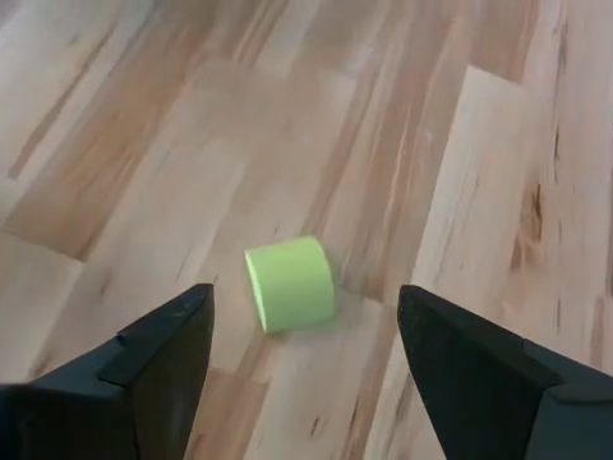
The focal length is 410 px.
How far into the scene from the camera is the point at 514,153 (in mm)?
218

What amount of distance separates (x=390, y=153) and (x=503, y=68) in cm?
9.1

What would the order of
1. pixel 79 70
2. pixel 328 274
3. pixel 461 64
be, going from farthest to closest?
pixel 461 64 → pixel 79 70 → pixel 328 274

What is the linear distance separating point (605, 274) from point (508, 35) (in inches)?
5.50

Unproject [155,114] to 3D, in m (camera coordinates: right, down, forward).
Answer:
(-0.070, -0.053, 0.186)

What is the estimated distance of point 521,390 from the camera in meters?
0.064

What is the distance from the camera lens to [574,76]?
243mm

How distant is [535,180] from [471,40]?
87mm

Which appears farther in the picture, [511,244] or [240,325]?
[511,244]

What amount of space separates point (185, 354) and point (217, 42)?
17.3 centimetres

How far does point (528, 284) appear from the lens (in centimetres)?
19.7

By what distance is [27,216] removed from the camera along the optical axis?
161 millimetres

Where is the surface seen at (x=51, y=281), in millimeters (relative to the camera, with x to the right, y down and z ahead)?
(-101, 20, 156)

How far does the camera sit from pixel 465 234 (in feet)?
0.650

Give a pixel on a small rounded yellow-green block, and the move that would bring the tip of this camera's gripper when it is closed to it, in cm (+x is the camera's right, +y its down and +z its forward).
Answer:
[289, 284], offset (-0.9, 0.1, 5.0)

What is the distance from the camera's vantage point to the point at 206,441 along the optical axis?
15.0 centimetres

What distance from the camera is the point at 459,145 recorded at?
213mm

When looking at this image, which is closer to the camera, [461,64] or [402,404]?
[402,404]
